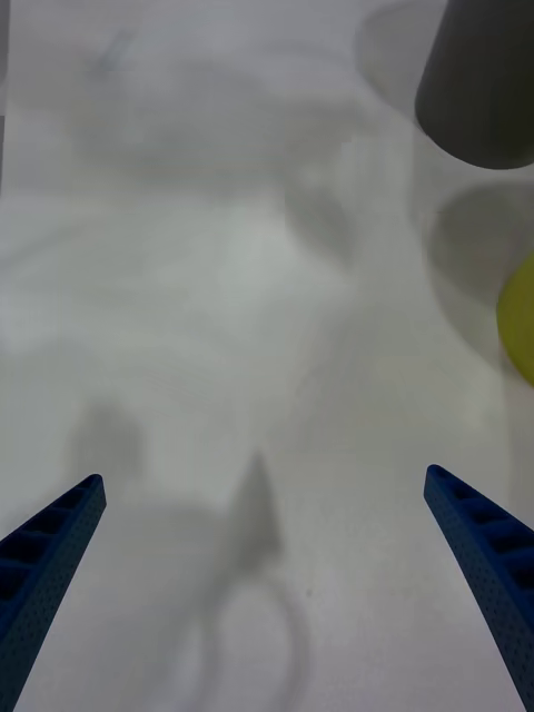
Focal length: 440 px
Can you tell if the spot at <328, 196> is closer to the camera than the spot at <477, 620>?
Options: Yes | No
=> No
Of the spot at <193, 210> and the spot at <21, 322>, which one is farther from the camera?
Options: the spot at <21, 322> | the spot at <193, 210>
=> the spot at <193, 210>
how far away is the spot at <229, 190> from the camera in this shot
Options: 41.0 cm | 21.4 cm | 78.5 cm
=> 41.0 cm
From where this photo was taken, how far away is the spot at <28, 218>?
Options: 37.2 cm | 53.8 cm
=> 37.2 cm
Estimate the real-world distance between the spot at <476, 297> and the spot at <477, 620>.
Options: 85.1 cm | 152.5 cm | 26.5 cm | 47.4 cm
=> 26.5 cm
